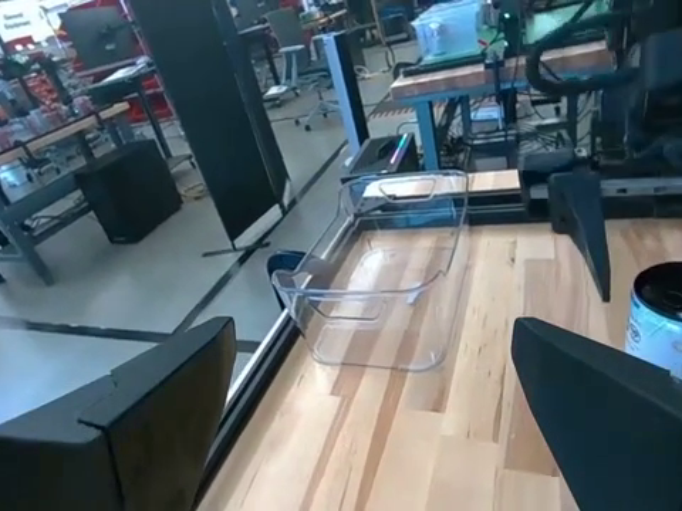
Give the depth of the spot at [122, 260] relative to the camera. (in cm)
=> 308.4 cm
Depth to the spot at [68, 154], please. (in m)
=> 3.440 m
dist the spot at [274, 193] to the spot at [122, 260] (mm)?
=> 1131 mm
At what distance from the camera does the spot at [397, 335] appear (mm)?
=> 501 mm
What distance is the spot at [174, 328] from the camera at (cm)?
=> 222.1 cm
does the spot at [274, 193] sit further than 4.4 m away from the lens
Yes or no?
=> No
